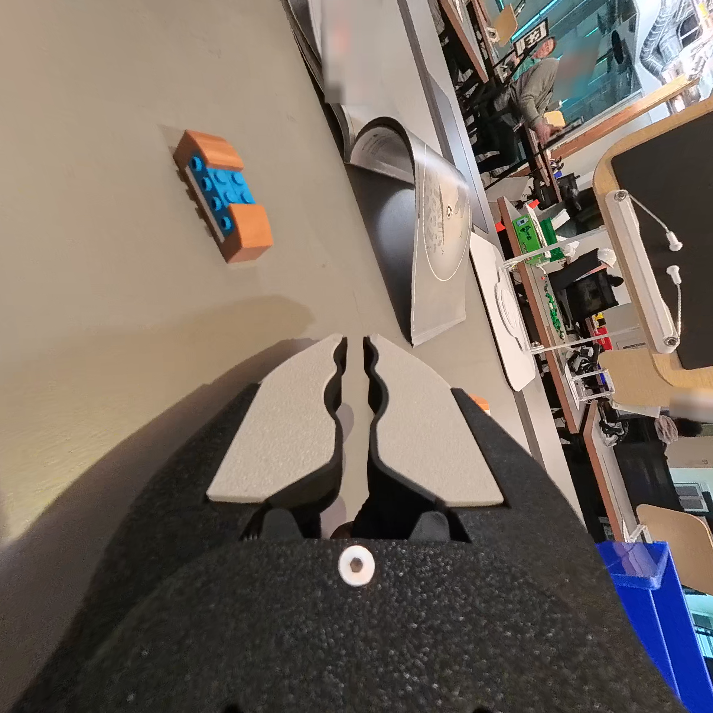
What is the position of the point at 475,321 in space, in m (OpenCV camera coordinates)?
(0.139, -0.041, 0.351)

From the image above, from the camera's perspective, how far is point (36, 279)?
0.086 metres

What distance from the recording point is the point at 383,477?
7.1cm

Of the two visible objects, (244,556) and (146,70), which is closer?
(244,556)

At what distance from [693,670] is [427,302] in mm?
412

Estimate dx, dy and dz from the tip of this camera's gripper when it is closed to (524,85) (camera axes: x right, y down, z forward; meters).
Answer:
(1.611, -2.594, 2.729)

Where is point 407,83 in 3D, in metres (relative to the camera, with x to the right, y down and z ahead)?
(0.064, -0.343, 0.375)

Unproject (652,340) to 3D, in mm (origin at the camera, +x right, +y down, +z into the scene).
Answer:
(369, -20, 373)

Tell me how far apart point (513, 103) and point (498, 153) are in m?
0.513

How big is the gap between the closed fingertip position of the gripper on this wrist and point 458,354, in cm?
17.9

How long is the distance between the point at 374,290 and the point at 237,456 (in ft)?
0.531

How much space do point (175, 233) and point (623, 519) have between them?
6.798ft

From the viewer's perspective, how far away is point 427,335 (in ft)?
0.820

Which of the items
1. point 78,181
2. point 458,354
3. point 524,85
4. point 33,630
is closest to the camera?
point 33,630

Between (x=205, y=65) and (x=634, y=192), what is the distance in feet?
1.602

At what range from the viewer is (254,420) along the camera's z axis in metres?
0.082

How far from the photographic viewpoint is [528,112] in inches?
116.51

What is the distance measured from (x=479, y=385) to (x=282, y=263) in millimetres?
242

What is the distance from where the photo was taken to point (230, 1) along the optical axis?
173 mm

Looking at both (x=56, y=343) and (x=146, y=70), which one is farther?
(x=146, y=70)

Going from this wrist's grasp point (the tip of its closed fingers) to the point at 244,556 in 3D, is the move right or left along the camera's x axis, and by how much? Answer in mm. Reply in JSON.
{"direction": "left", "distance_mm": 19}

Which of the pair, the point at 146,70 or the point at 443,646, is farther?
the point at 146,70

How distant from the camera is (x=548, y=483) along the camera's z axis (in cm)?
6.9

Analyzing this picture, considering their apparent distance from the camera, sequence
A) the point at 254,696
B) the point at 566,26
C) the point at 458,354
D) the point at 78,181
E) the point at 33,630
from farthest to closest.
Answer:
1. the point at 566,26
2. the point at 458,354
3. the point at 78,181
4. the point at 33,630
5. the point at 254,696

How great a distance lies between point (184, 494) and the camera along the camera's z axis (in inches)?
2.52

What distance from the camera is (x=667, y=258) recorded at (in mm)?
368

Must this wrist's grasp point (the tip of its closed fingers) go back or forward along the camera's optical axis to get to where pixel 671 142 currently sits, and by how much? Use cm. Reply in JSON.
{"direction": "forward", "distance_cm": 21.7}
